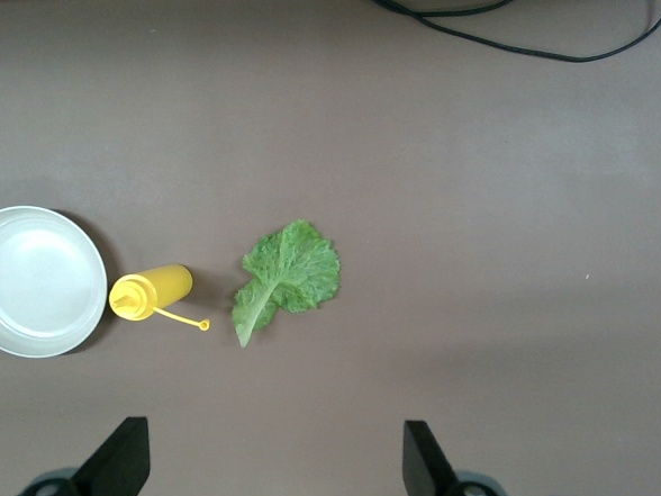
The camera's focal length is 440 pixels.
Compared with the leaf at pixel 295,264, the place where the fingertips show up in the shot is lower.
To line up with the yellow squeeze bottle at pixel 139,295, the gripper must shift left.
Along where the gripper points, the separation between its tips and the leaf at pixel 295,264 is 40 centimeters.
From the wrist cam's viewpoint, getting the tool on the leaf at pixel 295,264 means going up.
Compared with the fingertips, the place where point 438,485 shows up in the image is lower.
